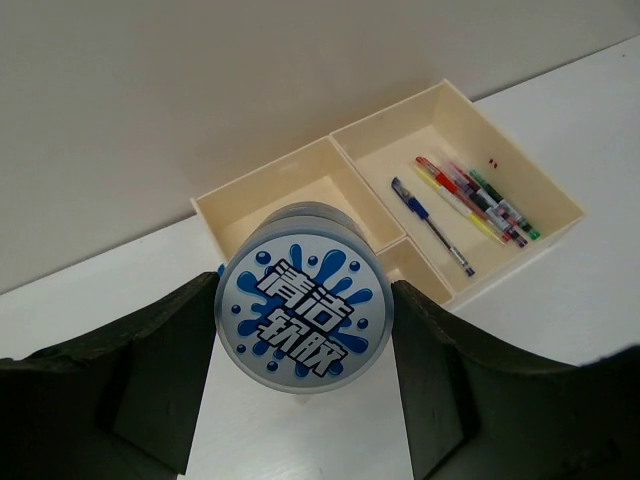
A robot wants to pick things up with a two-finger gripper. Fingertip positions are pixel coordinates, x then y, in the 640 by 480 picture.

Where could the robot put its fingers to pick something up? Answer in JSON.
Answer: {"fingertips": [[408, 232], [444, 209]]}

